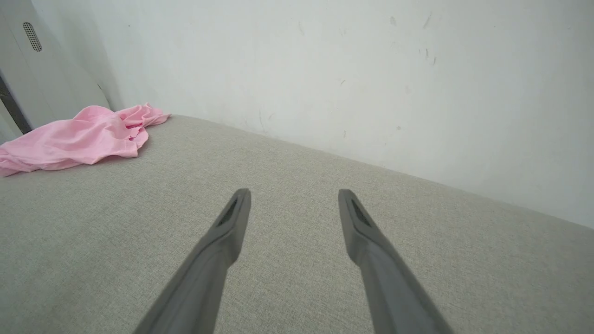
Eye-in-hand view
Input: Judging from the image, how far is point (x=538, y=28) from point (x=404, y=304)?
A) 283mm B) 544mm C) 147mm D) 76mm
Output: B) 544mm
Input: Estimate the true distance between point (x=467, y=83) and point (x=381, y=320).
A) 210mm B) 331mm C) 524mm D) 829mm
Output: C) 524mm
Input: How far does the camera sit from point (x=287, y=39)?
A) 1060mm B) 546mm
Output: B) 546mm
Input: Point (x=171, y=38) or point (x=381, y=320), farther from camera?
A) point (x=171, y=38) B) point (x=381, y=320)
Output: A) point (x=171, y=38)
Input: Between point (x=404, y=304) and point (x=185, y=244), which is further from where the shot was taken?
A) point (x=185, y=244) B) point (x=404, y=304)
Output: A) point (x=185, y=244)
